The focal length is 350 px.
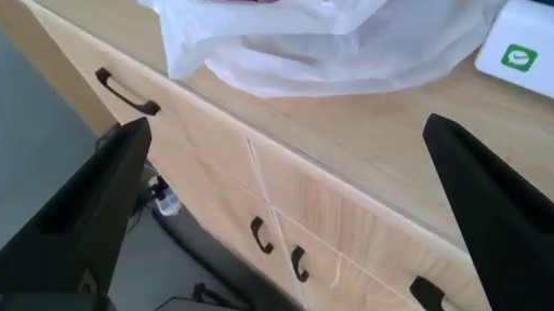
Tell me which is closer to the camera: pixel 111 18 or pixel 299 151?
pixel 299 151

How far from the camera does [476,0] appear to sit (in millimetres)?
223

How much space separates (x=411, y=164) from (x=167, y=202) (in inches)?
44.84

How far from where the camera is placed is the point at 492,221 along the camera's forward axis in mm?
88

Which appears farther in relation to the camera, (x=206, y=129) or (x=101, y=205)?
(x=206, y=129)

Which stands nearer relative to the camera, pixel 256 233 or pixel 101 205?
pixel 101 205

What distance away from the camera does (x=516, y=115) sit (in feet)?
0.819

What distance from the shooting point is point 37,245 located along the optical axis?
0.226 feet

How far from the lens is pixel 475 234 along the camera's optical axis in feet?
0.315

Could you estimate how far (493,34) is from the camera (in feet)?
0.801

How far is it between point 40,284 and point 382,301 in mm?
390

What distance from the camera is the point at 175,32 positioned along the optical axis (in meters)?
0.221

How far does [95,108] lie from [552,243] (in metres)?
1.555

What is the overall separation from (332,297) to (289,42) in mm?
437

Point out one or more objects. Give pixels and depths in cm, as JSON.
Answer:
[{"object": "shopping bag", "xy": [353, 36], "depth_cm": 22.0}]

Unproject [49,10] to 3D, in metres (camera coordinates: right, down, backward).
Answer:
(-0.294, -0.188, -0.433)

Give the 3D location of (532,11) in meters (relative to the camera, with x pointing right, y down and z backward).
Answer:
(0.162, -0.092, -0.225)

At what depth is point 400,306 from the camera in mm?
358
